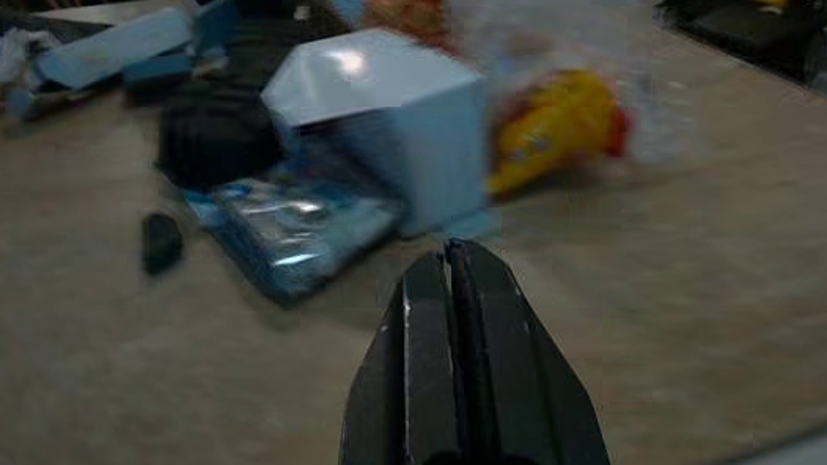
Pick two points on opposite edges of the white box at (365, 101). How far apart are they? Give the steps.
Physical size ≈ 11.1 cm
Edges: (293, 52), (484, 182)
Apparent size = √((484 - 293)² + (182 - 52)²) = 231 px
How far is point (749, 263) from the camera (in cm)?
26.1
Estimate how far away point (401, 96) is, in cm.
25.4
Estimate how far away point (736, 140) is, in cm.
34.6
